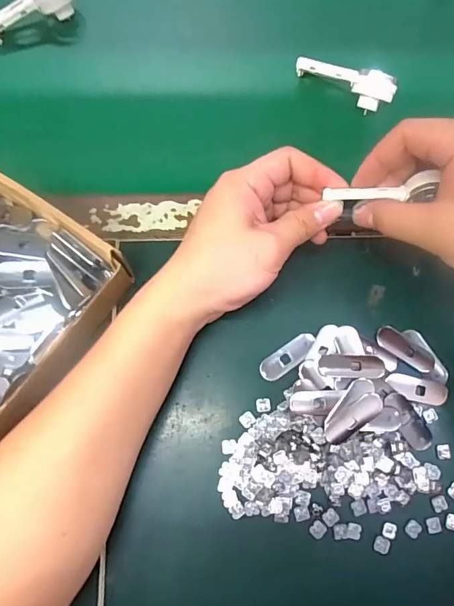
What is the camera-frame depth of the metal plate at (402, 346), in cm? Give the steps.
Opposite edges: (377, 330), (433, 367)
True size across the line of sight ≈ 5.4 cm
Size in the image = √((433 - 377)² + (367 - 330)²) = 67 px
Focal length ≈ 440 px
Depth = focal length · true size / size in the image = 440 · 5.4 / 67 = 35.5 cm
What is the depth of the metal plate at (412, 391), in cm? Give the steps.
Opposite edges: (384, 380), (448, 393)
True size across the line of sight ≈ 5.1 cm
Size in the image = √((448 - 384)² + (393 - 380)²) = 65 px
Depth = focal length · true size / size in the image = 440 · 5.1 / 65 = 34.5 cm
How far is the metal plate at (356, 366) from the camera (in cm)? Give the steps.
Opposite edges: (318, 366), (385, 367)
True size across the line of sight ≈ 5.2 cm
Size in the image = √((385 - 318)² + (367 - 366)²) = 67 px
Depth = focal length · true size / size in the image = 440 · 5.2 / 67 = 34.1 cm
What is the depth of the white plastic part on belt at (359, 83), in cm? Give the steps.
Opposite edges: (295, 72), (396, 89)
True size across the line of sight ≈ 9.3 cm
Size in the image = √((396 - 295)² + (89 - 72)²) = 102 px
Depth = focal length · true size / size in the image = 440 · 9.3 / 102 = 40.1 cm
